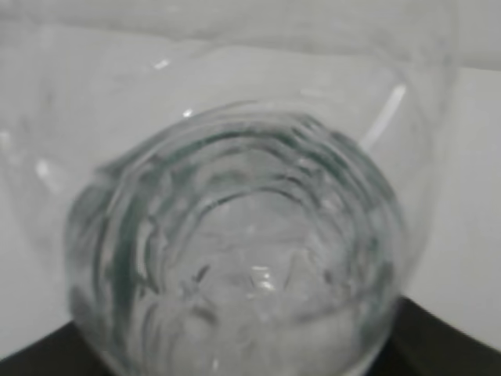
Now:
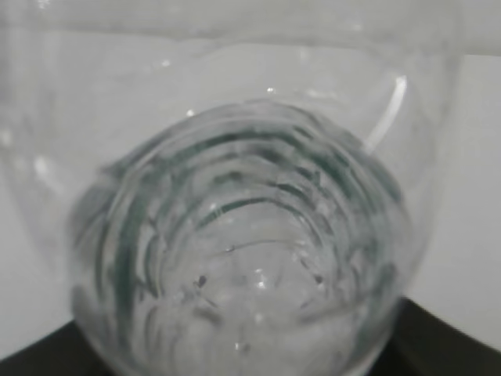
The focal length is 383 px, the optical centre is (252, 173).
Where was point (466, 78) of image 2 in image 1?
[488, 95]
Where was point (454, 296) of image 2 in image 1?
hidden
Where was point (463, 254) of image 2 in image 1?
[490, 303]
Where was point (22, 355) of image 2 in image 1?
on the gripper
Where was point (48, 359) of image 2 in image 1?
on the gripper
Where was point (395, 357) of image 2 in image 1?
on the gripper
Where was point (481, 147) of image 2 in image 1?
out of view
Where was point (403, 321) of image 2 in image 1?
on the gripper
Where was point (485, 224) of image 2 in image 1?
out of view
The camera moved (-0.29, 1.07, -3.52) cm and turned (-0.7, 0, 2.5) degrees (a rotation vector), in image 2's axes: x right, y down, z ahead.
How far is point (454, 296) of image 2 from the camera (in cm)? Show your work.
In image 1: hidden, so can't triangulate
Estimated depth ~ 21.6 cm
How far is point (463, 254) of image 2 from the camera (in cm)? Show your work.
In image 1: (490, 303)
Lens distortion: small
Without the rotation = (490, 303) rotated by (0.7, 0, -2.5) degrees = (494, 287)
Shift in y = 287 - 254 = 33 px
Pixels from centre = 287 - 173 = 114 px
Depth = (focal length * move down - pixels from centre * move ahead) / shift = (383 * 1.07 - 114 * (-3.52)) / 33 = (409.81 - (-401.28)) / 33 = 811.09 / 33 = 24.6 cm
